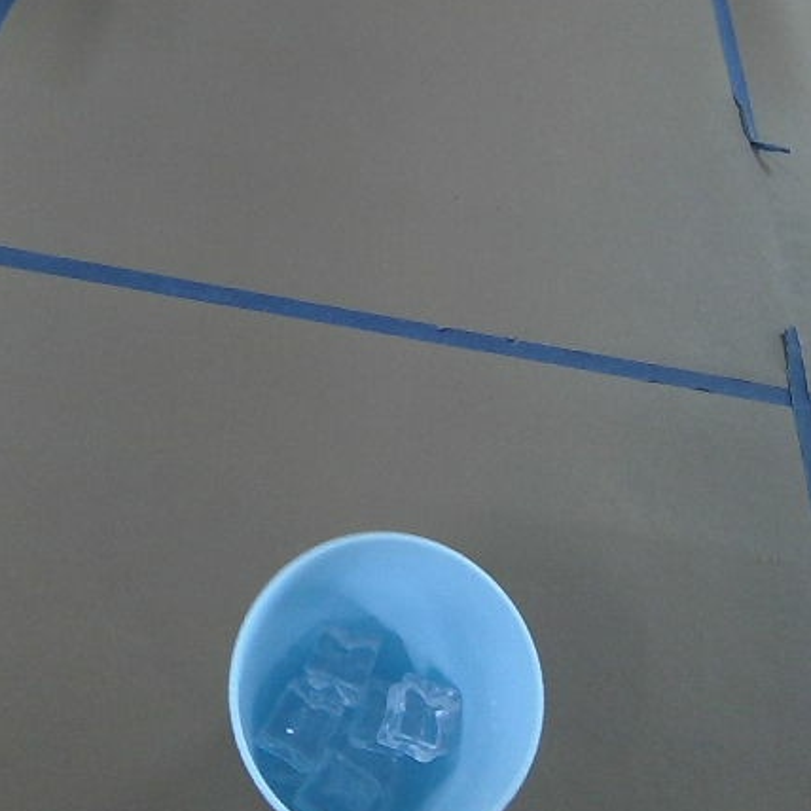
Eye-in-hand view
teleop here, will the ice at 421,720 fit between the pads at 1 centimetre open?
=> no
